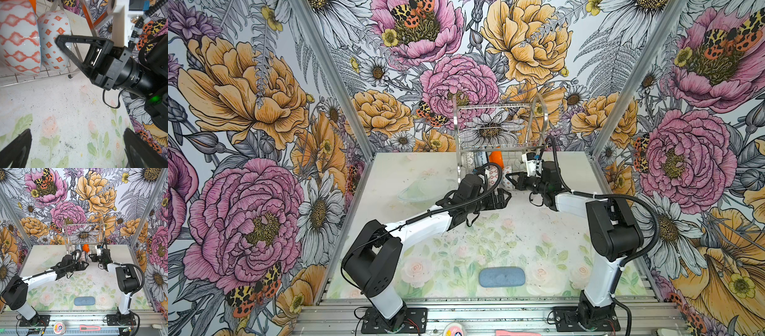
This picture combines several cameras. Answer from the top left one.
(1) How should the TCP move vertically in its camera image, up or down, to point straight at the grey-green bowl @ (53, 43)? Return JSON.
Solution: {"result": "up"}
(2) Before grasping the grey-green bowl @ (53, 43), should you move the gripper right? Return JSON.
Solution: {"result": false}
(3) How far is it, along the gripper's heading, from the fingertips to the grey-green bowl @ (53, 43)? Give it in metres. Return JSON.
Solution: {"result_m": 0.106}
